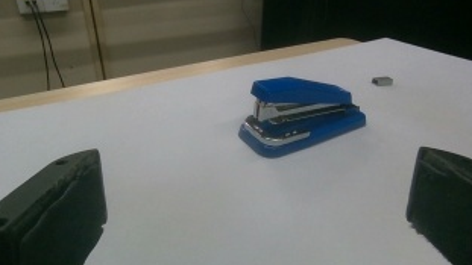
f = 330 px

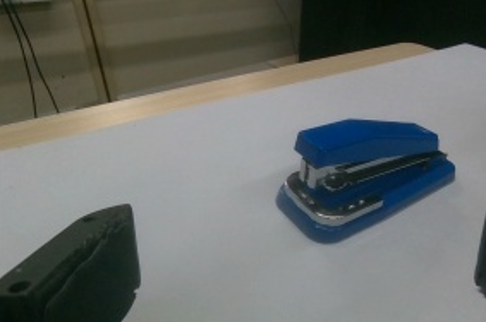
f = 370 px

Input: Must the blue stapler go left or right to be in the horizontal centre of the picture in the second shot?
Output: left
